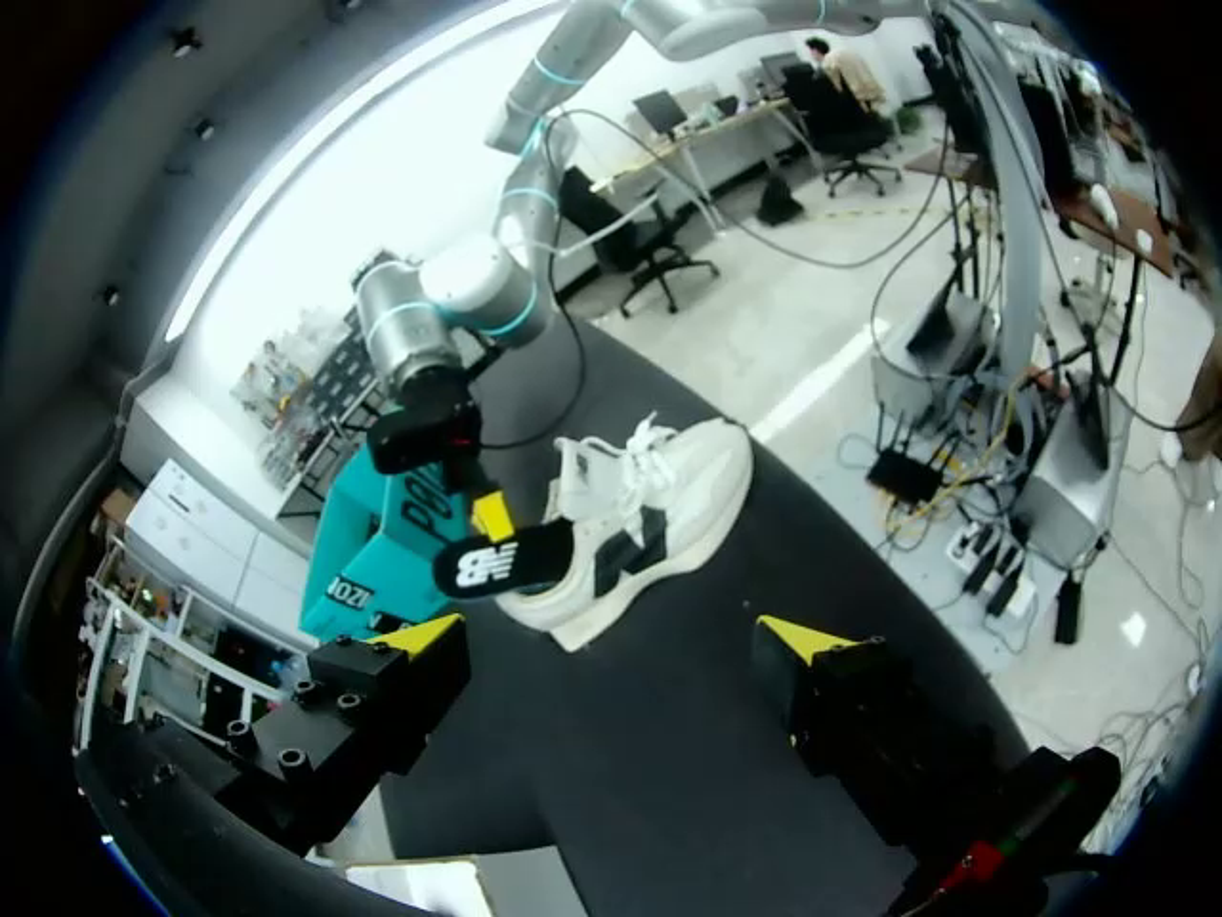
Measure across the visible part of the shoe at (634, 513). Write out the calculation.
True size: about 23.4 cm
Opposite edges: (585, 644), (666, 428)
Apparent size = sqrt((666 - 585)^2 + (644 - 428)^2) = 231 px
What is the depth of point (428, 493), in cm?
59.2
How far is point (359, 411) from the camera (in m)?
2.834
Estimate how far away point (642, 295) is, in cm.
254.7
